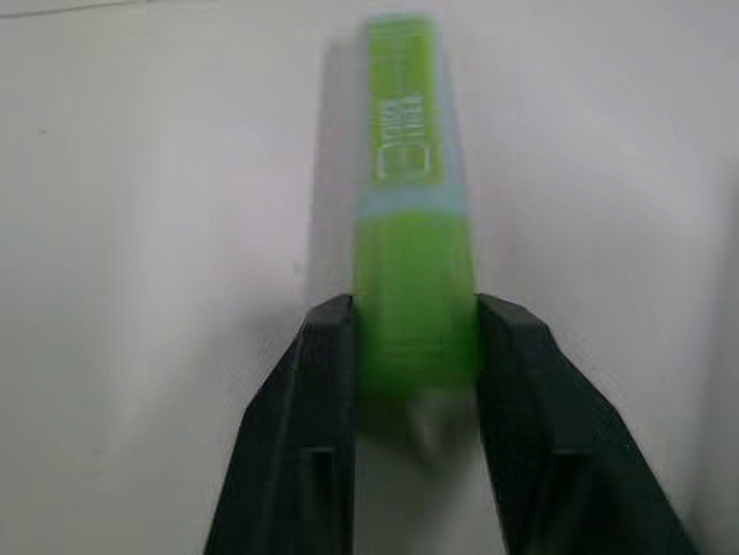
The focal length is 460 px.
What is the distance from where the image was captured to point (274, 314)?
102 millimetres

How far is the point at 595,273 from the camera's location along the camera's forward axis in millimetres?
108

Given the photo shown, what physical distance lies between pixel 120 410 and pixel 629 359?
0.352 feet

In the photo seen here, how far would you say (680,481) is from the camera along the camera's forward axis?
0.282ft

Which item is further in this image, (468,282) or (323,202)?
(323,202)

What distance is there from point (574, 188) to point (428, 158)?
0.05 m

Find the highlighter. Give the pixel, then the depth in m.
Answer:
(406,184), 0.097 m

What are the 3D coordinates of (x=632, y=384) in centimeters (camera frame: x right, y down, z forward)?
(5.5, 2.2, 9.5)

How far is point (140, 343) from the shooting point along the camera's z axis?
0.10 m

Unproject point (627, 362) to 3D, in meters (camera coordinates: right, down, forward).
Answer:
(0.055, 0.018, 0.098)

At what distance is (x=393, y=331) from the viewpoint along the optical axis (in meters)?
0.08

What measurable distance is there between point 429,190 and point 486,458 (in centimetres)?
5.2

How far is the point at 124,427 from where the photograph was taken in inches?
3.60

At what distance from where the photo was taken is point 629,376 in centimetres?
9.6

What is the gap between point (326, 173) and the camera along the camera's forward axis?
0.405 ft

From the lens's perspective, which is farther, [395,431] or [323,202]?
[323,202]

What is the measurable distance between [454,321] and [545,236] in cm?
4.3
